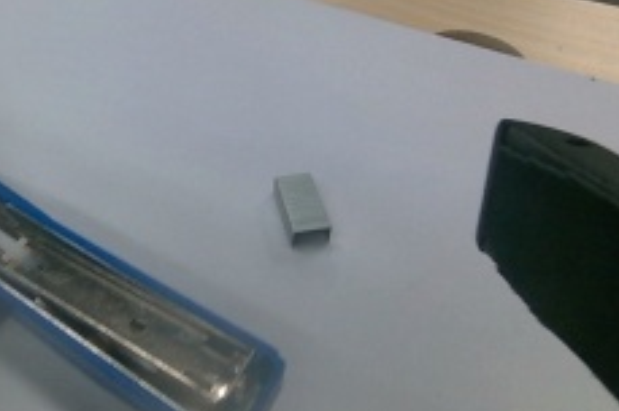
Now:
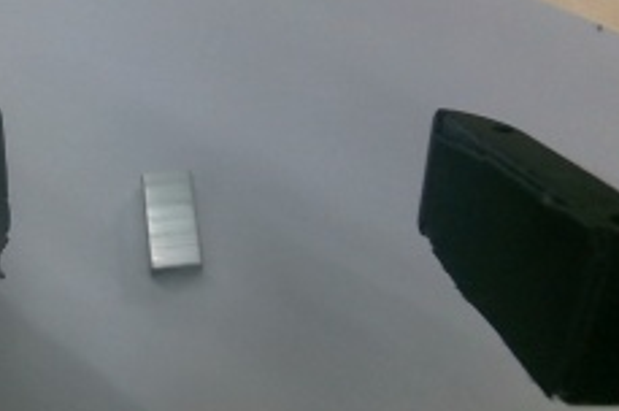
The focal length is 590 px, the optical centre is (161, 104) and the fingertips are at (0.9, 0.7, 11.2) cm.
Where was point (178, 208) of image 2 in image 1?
[305, 194]
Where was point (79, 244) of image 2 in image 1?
[233, 227]
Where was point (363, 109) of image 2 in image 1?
[429, 133]
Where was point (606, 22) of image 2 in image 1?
[597, 76]
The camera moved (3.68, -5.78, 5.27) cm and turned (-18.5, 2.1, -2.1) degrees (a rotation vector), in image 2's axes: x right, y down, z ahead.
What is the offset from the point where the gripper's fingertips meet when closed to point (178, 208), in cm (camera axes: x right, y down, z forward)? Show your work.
Same point in image 1: (305, 194)
Lens distortion: small
Corrected for the turn = (305, 194) rotated by (18.5, -2.1, 2.1) degrees = (283, 7)
Disparity in y = 7 - 208 = -201 px
Pixels from centre = 7 - 104 = -97 px
Depth = (focal length · move down - pixels from centre · move ahead) / disparity = (590 · (-5.78) - (-97) · 5.27) / (-201) = (-3410.2 - (-511.19)) / (-201) = -2899.01 / (-201) = 14.4 cm
Right of the camera = (x - centre x) · depth / focal length = (178 - 161) · 14.4 / 590 = 0.4 cm
Down from the camera = (y - centre y) · depth / focal length = (208 - 104) · 14.4 / 590 = 2.5 cm
Offset = (right, down, depth) - fingertips = (0.4, 2.5, 14.4) - (0.9, 0.7, 11.2) = (-0.5, 1.8, 3.2) cm
Between the fingers? no
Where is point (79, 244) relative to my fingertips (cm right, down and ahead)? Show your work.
Same point in image 1: (233, 227)
Lens distortion: small
Corrected for the turn = (233, 227) rotated by (18.5, -2.1, 2.1) degrees = (209, 36)
Disparity in y = 36 - 244 = -208 px
Pixels from centre = 36 - 104 = -68 px
Depth = (focal length · move down - pixels from centre · move ahead) / disparity = (590 · (-5.78) - (-68) · 5.27) / (-208) = (-3410.2 - (-358.36)) / (-208) = -3051.84 / (-208) = 14.7 cm
Right of the camera = (x - centre x) · depth / focal length = (79 - 161) · 14.7 / 590 = -2.0 cm
Down from the camera = (y - centre y) · depth / focal length = (244 - 104) · 14.7 / 590 = 3.5 cm
Offset = (right, down, depth) - fingertips = (-2.0, 3.5, 14.7) - (0.9, 0.7, 11.2) = (-2.9, 2.8, 3.5) cm
Between the fingers? no
